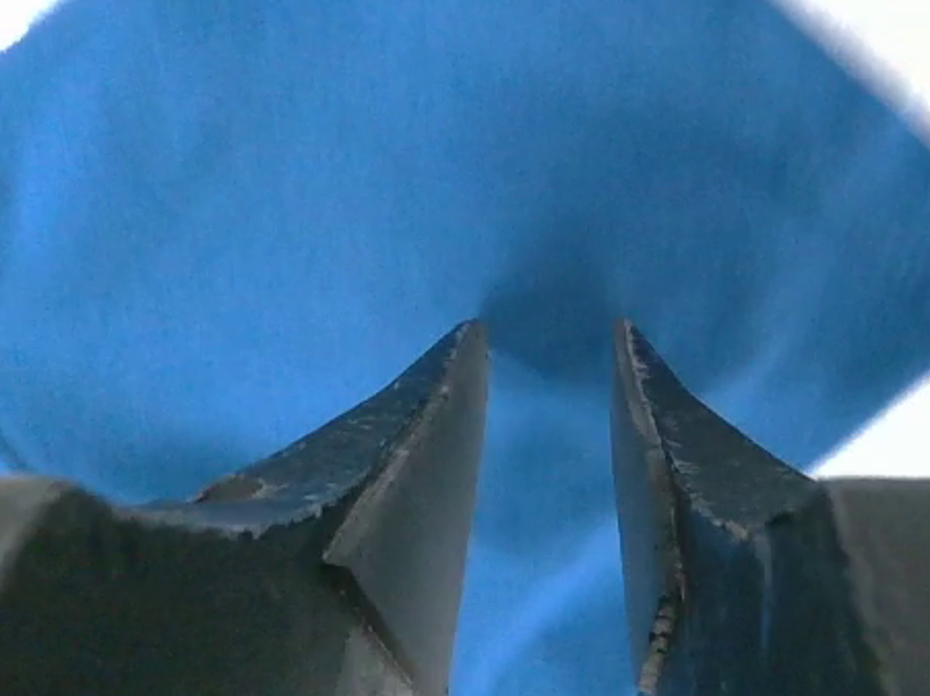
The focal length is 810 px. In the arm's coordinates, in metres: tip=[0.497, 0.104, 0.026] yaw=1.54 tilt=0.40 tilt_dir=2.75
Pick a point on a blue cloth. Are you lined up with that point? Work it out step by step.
Blue cloth: at (408, 73)
Spot straight below the gripper: (538, 304)
Error right in the picture ≈ -0.021 m
Error up in the picture ≈ 0.045 m
Picture right, in the arm's axes = (cos(yaw), sin(yaw)) = (cos(1.54), sin(1.54)) = (0.031, 1.000)
Picture up, in the arm's axes = (-sin(yaw), cos(yaw)) = (-1.000, 0.031)
Move = error right × picture right + error up × picture up = -0.021 × (0.031, 1.000) + 0.045 × (-1.000, 0.031) = (-0.046, -0.020) m
New position = tip + move = (0.497, 0.104) + (-0.046, -0.020) = (0.451, 0.084) m
Length of the move = √((-0.046)² + (-0.020)²) = 0.050 m
Lined up (within 0.02 m)? 0.050 ≥ 0.02, so no
